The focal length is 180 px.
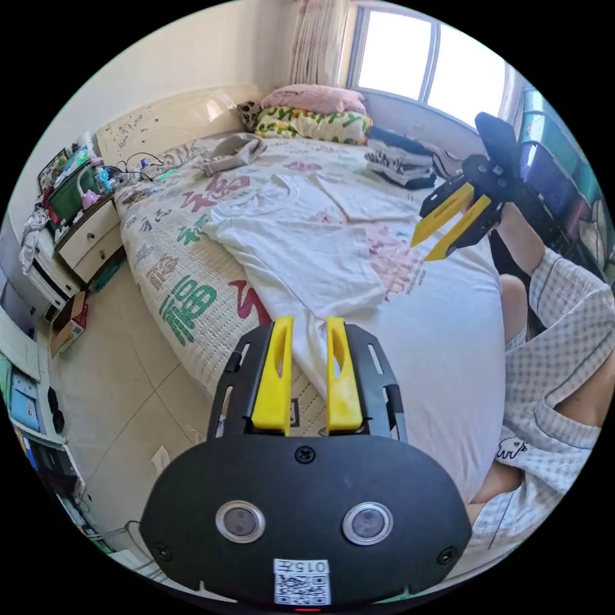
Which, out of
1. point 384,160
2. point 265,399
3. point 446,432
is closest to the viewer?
point 265,399

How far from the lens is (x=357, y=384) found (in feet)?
0.246

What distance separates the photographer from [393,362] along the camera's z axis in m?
0.204

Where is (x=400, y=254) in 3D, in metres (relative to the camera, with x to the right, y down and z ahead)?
(0.176, -0.116, 0.315)

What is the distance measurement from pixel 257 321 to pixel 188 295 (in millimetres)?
129

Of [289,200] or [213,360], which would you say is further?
[289,200]

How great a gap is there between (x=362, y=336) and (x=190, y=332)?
227 mm

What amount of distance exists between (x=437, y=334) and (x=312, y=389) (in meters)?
0.205

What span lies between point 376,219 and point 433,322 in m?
0.261

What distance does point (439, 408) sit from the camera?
16.8 cm

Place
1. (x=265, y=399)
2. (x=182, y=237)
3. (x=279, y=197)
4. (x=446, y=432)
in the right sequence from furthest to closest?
(x=279, y=197) → (x=182, y=237) → (x=446, y=432) → (x=265, y=399)

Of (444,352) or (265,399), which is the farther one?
(444,352)

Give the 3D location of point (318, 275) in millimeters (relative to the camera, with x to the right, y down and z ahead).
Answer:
(12, -58, 269)

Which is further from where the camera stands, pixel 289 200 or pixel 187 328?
pixel 289 200

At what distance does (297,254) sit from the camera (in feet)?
0.937

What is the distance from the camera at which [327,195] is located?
400 mm

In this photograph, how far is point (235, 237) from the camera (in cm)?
29.8

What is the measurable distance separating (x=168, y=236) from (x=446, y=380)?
597 mm

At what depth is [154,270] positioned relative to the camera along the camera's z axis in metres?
0.273

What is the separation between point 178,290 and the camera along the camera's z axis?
0.800ft

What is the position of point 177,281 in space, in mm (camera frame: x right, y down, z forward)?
(-224, -53, 252)

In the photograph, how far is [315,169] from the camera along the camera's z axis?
50.8cm
